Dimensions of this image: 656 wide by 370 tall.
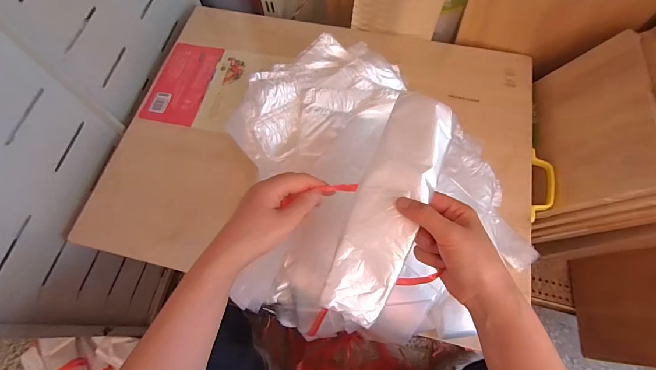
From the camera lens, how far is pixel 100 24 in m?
0.530

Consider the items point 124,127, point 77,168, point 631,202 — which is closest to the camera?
point 631,202

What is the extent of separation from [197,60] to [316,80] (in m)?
0.269

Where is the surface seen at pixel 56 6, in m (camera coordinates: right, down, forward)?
(-0.368, -0.241, 0.455)

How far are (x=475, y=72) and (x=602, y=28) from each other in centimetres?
18.7

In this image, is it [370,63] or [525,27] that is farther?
[525,27]

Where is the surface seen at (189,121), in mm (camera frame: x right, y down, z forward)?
(-241, -111, 588)

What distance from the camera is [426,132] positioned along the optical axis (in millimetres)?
354

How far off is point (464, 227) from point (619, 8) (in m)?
0.456

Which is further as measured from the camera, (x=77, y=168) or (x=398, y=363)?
(x=398, y=363)

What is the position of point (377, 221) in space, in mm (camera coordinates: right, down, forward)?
(50, 37, 345)

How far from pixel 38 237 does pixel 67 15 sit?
32.2 centimetres

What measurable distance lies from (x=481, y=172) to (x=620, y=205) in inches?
6.92

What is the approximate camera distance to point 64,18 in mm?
470

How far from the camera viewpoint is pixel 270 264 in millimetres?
448

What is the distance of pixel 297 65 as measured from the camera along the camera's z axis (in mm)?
539

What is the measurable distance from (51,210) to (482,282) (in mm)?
596

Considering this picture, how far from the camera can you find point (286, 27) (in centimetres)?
88.1

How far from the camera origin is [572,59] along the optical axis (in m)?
0.569

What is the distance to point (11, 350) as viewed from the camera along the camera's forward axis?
81.5 cm

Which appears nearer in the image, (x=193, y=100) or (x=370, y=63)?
(x=370, y=63)

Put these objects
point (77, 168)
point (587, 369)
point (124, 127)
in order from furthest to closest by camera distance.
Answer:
1. point (587, 369)
2. point (124, 127)
3. point (77, 168)

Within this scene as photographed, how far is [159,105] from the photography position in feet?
1.949
